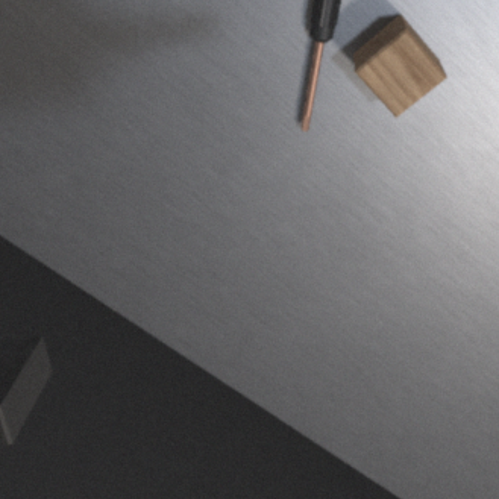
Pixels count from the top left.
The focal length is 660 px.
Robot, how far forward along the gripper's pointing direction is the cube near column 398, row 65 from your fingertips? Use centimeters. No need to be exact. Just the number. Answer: 25
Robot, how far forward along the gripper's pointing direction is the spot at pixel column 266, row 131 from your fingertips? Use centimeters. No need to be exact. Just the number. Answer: 29
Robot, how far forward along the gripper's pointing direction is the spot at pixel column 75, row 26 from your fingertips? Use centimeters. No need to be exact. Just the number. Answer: 29
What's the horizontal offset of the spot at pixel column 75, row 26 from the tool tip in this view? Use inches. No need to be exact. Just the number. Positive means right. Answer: -6
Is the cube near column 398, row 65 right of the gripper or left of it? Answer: right
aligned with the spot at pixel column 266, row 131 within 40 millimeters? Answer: No
